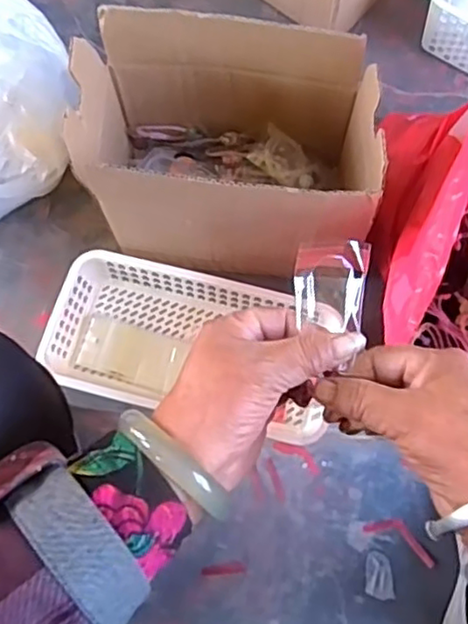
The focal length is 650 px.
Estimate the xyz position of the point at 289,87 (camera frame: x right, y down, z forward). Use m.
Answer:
(0.051, -0.204, 0.567)

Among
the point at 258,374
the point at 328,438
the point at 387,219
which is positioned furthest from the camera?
the point at 328,438

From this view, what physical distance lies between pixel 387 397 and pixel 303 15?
55.7cm

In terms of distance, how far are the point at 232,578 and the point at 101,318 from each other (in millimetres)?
337

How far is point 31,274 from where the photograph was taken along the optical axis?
0.69m

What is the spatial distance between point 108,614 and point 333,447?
1.709ft

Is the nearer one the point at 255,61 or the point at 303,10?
the point at 255,61

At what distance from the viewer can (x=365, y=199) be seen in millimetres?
460

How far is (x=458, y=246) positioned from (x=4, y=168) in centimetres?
40.8

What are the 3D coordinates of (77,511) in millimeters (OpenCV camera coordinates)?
(-70, 89, 316)

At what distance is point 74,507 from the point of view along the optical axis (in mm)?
318

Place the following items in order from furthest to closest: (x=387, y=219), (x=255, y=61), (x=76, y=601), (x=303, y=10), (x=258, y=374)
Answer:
(x=303, y=10), (x=387, y=219), (x=255, y=61), (x=258, y=374), (x=76, y=601)

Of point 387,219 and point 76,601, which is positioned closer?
point 76,601

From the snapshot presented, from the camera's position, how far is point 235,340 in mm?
353

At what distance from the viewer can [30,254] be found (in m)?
0.69

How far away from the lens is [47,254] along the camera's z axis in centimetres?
68.9

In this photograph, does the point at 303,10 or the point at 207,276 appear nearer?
the point at 207,276

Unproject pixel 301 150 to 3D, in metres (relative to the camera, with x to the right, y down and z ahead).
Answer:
(0.068, -0.163, 0.634)

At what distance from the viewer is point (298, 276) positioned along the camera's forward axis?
0.36 metres

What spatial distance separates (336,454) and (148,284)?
1.059 ft

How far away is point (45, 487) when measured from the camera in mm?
327

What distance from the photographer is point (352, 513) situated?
784 millimetres

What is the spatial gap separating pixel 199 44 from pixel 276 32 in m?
0.07
